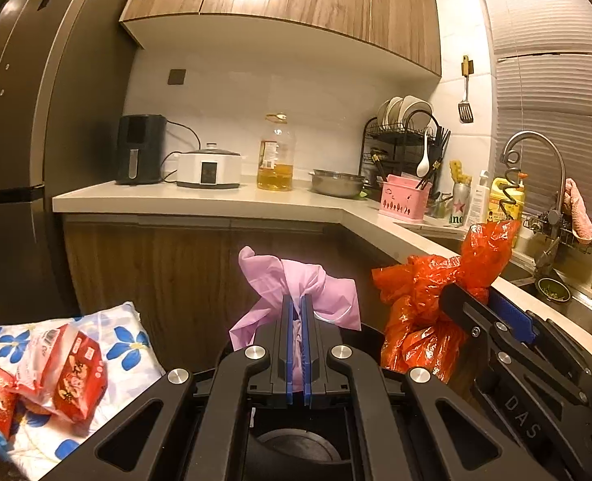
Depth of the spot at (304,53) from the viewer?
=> 1037 mm
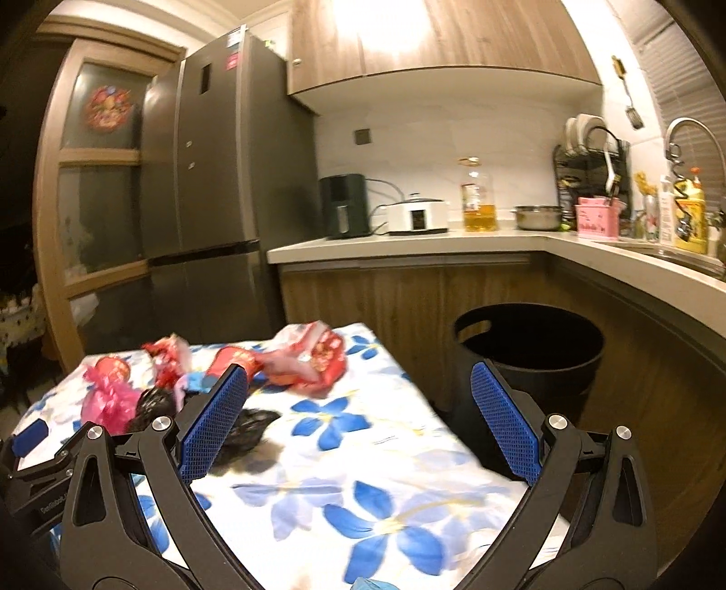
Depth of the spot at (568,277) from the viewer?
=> 611 mm
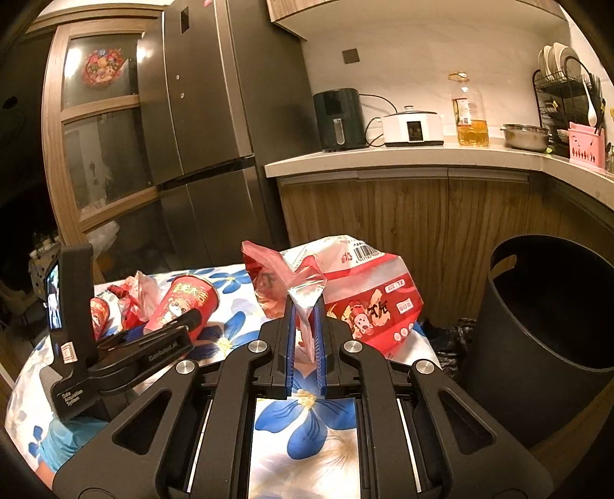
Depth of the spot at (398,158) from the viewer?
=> 622 mm
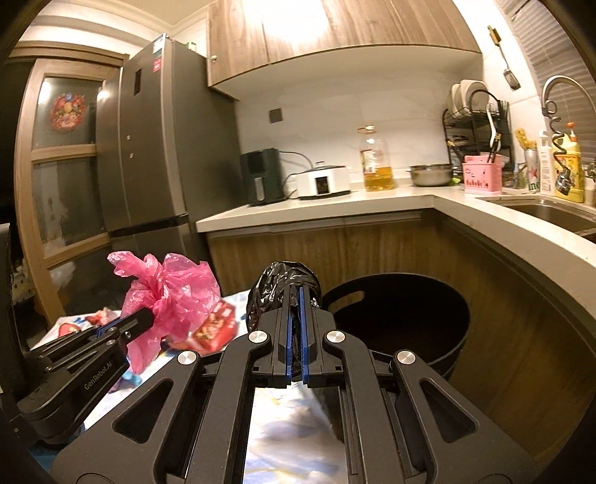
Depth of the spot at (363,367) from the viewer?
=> 65 mm
